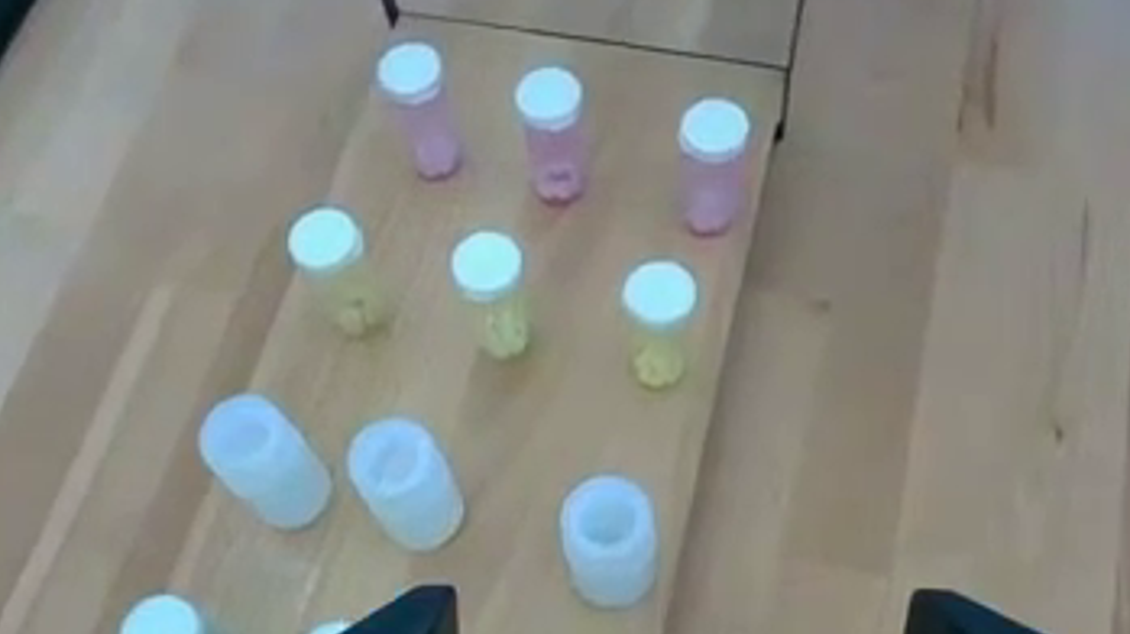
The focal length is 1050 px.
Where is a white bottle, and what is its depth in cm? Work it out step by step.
Location: (399, 473)
Edges: (369, 508), (444, 458)
Apparent size = sqrt((444 - 369)^2 + (508 - 458)^2) = 90 px
Real size ≈ 3.2 cm
Distance = focal length * real size / apparent size = 1050 * 3.2 / 90 = 37.3 cm
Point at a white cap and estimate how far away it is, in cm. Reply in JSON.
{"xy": [552, 92], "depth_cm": 42.7}
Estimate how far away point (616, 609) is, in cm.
40.7
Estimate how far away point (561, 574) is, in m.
0.413
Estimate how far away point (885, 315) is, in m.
0.500
